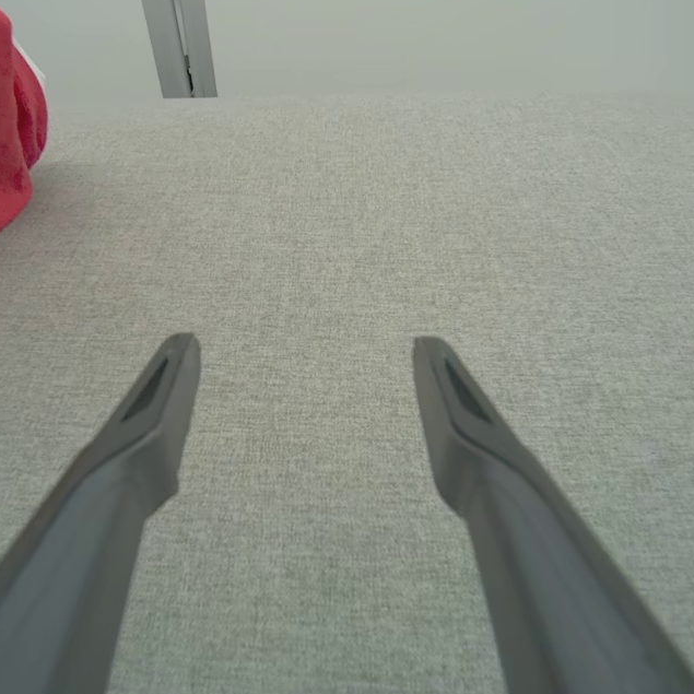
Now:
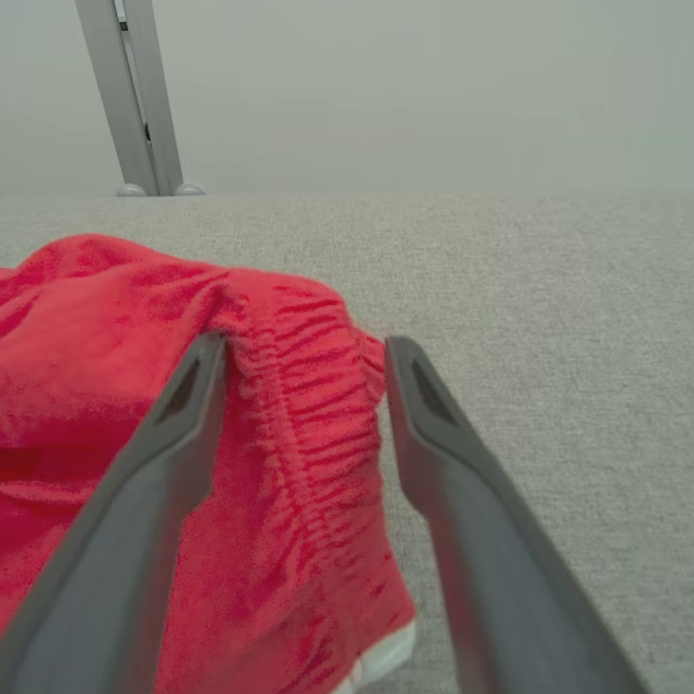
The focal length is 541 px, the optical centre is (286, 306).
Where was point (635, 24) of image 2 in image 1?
out of view
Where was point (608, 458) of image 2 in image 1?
[574, 234]
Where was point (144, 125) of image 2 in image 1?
[185, 56]
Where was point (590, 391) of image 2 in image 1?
[566, 200]
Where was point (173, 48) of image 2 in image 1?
out of view
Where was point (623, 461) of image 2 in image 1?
[585, 236]
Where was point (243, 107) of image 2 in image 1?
[276, 36]
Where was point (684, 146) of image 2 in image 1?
[684, 76]
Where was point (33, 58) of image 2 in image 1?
out of view
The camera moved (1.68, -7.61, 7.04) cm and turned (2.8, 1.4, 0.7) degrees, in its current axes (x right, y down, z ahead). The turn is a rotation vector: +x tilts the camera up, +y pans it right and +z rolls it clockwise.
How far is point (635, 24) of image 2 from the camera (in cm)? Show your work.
Same point in image 1: out of view, so can't triangulate
Depth by eye ≈ 54.0 cm
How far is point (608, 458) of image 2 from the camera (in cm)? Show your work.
Same point in image 1: (574, 234)
Lens distortion: small
With the camera's turn undone = (574, 234) rotated by (-2.8, -1.4, -0.7) degrees = (555, 258)
Shift in y = 258 - 458 = -200 px
Pixels from centre = 258 - 306 = -48 px
Depth = (focal length · move down - pixels from centre · move ahead) / shift = (541 · (-7.61) - (-48) · 7.04) / (-200) = (-4117.01 - (-337.92)) / (-200) = -3779.09 / (-200) = 18.9 cm
